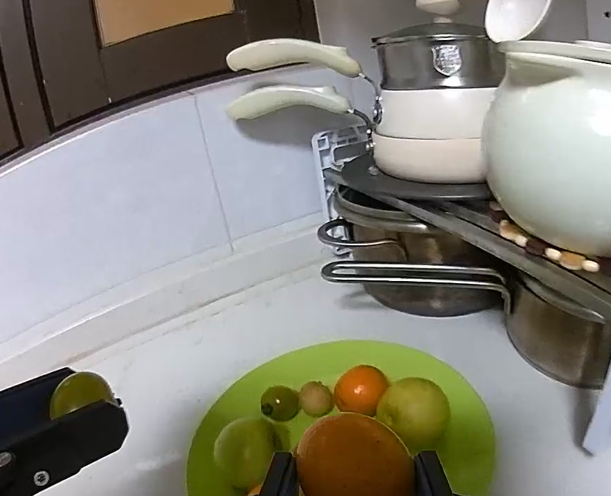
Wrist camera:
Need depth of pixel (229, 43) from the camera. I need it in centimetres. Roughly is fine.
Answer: 50 cm
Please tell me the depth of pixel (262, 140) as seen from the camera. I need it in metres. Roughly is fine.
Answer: 0.50 m
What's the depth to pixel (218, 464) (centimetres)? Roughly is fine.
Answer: 25 cm
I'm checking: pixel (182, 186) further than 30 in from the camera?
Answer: no
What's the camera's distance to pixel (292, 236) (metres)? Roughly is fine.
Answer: 0.54 m
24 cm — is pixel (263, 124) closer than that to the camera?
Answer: no
